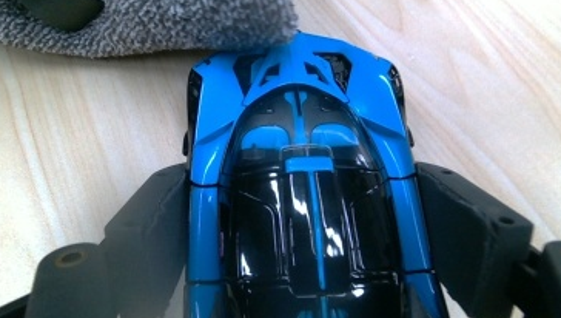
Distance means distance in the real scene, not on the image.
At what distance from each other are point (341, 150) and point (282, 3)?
47 millimetres

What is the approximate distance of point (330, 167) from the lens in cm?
7.6

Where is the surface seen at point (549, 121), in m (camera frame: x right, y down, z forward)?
(0.102, -0.014, 0.130)

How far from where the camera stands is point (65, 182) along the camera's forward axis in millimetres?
115

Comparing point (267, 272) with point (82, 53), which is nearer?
point (267, 272)

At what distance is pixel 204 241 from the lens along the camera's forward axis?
7.5cm

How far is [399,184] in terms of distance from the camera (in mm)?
81

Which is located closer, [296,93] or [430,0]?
[296,93]

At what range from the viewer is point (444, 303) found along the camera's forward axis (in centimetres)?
7.2

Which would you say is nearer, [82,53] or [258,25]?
[258,25]

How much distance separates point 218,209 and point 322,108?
0.119ft

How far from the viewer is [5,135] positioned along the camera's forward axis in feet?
0.400

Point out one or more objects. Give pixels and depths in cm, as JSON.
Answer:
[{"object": "grey cloth", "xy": [174, 16], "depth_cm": 10.6}, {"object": "blue toy car", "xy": [305, 212], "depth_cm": 7.1}]

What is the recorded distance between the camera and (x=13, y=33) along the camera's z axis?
0.119m

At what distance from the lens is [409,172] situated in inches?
3.25

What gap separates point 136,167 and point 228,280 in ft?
0.220

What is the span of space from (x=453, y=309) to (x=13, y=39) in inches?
6.73

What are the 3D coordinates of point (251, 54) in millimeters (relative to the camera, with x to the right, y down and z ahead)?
(-8, -30, 96)
